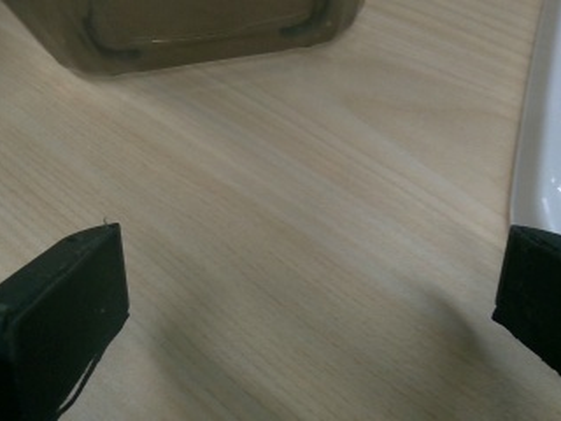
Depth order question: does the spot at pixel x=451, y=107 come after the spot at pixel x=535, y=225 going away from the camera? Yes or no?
Yes

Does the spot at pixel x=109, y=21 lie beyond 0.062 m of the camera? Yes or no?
Yes

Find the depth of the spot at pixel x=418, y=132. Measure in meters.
0.133 m

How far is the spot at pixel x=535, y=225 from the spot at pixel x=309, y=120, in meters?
0.079 m

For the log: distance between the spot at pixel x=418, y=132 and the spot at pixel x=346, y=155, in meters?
0.027 m

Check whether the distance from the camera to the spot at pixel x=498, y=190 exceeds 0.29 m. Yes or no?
No

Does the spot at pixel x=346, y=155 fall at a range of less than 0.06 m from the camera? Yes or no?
No

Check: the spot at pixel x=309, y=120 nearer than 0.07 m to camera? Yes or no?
No

